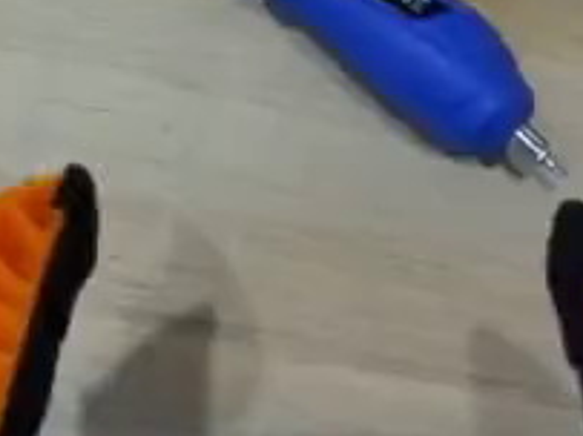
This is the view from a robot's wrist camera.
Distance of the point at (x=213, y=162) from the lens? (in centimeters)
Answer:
The camera is separated from the point at (x=213, y=162) by 39.3 cm.
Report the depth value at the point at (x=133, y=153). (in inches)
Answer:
The range from the camera to the point at (x=133, y=153) is 15.3 in.
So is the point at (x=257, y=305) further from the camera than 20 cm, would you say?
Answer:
yes
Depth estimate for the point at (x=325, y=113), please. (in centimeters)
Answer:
The estimated depth of the point at (x=325, y=113) from the camera is 40.2 cm.
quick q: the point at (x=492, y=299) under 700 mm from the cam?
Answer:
yes
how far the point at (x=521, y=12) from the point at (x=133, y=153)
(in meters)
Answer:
Taking depth into account, the point at (x=521, y=12) and the point at (x=133, y=153) are 0.166 m apart.
